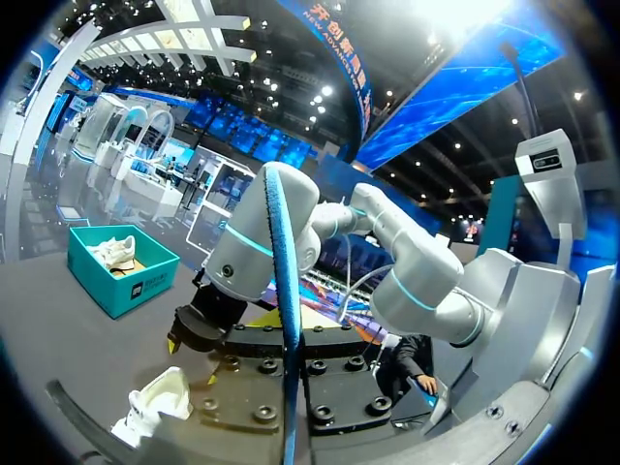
The range from the camera to the point at 283,95 is 5.2 m.
The direct distance between the point at 476,198 and the point at 283,95 works out to 7.2 m.
Of the point at 317,63 and the point at 250,95, the shallower in depth is the point at 317,63.
As far as I can tell, the point at 153,183 is 4.0 m from the camera.
Ranking the point at 476,198 and the point at 395,116 by depth, the farther comes out as the point at 476,198.
Along the camera's viewing axis, the point at 329,90 is 4.2 m out.
